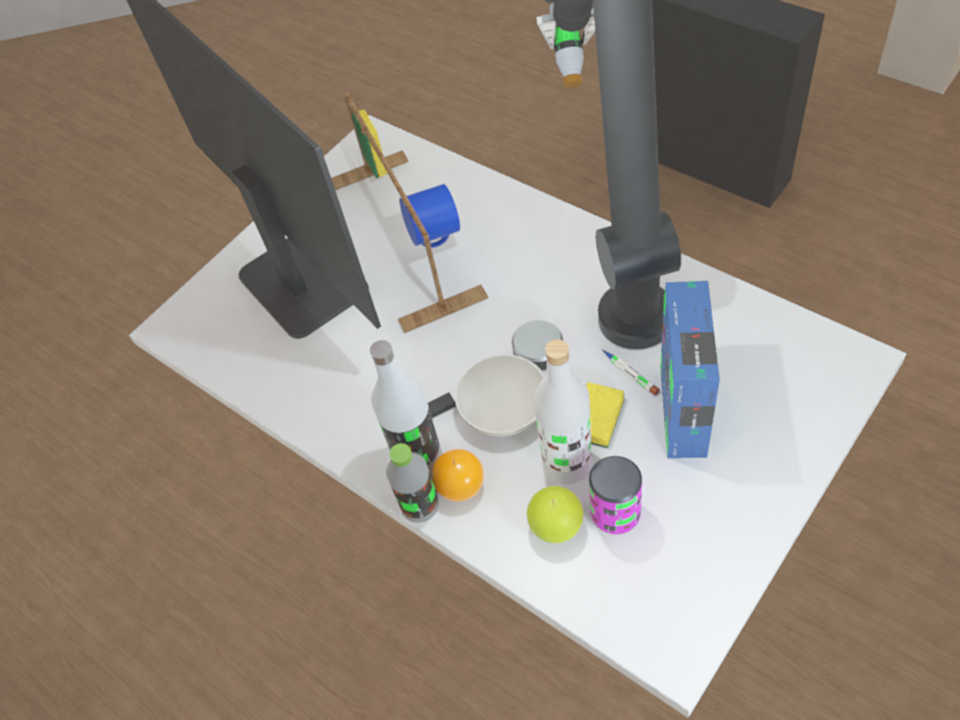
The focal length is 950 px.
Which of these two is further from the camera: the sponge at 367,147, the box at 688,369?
The sponge
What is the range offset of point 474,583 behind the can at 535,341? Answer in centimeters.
Approximately 80 cm
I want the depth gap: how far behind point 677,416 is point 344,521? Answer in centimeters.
Approximately 115 cm
